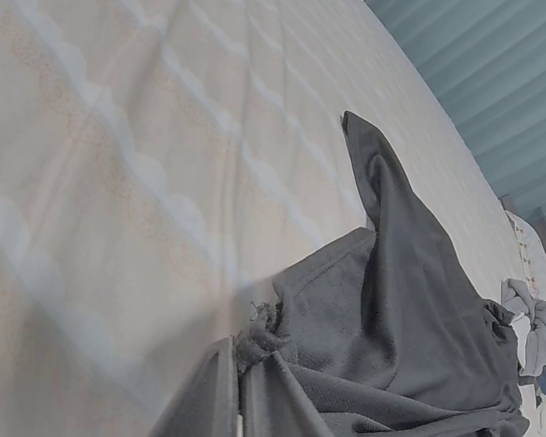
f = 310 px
Give the depth of the point at 464,320 relative to the camera.
A: 0.70 m
B: 1.42 m
C: 0.35 m
D: 2.87 m
C
What depth does the camera see the point at 59,291 at?
A: 0.06 m
B: 0.17 m
C: 0.10 m
D: 0.27 m
C
Tell me: the point at 1,381 or the point at 484,147, which is nearer the camera?
A: the point at 484,147
B: the point at 1,381
B
Please report the distance between the lens and the point at 511,254.
A: 0.68 m
B: 0.96 m
C: 1.92 m
D: 1.36 m
B
Distance of the point at 284,1 from the lens?
A: 0.21 m
B: 0.39 m
B
The point at 127,306 is how far from the camera?
A: 0.12 m
B: 0.06 m
A
From the point at 511,254, how far is the point at 284,1?
A: 0.66 m
B: 1.09 m
C: 1.79 m
D: 2.96 m
B
